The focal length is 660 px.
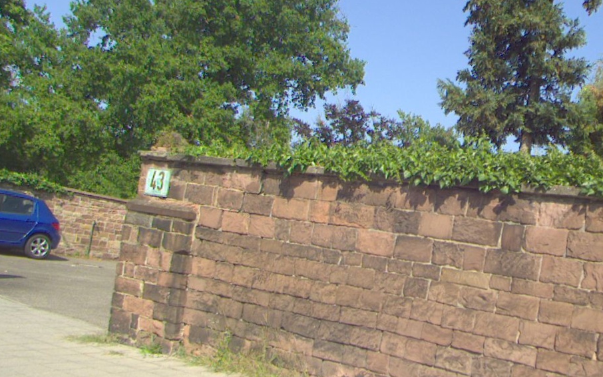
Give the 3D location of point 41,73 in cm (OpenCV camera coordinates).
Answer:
(-1283, -550, 3726)

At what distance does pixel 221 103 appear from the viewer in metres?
31.2

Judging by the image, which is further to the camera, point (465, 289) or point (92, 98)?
point (92, 98)

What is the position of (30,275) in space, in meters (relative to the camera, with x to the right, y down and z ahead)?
(-5.17, 1.67, 14.08)

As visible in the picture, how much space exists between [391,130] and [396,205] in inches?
1983

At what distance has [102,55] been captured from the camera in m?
37.7

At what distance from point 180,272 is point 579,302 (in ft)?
13.8

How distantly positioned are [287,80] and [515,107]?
76.7 ft

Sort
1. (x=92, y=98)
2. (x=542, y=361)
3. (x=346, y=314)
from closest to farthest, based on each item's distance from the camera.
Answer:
(x=542, y=361) → (x=346, y=314) → (x=92, y=98)

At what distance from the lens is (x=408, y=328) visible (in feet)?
18.0

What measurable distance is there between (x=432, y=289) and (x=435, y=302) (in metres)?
0.11

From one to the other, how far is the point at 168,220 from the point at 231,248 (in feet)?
2.90

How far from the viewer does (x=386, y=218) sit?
5.79 m

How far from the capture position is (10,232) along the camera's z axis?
57.0 ft

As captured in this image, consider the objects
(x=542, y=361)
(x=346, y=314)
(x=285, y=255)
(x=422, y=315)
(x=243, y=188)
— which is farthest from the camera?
(x=243, y=188)

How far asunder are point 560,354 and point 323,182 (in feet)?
8.93

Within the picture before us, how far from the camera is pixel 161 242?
24.4ft

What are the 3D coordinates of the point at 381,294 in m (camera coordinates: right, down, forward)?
(0.70, 0.90, 5.76)

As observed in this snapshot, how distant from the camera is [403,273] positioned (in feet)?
18.4

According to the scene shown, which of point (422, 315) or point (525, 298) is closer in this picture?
point (525, 298)

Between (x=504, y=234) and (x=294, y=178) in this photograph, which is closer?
(x=504, y=234)

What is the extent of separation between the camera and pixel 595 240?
15.1ft

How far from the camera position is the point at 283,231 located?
655 centimetres
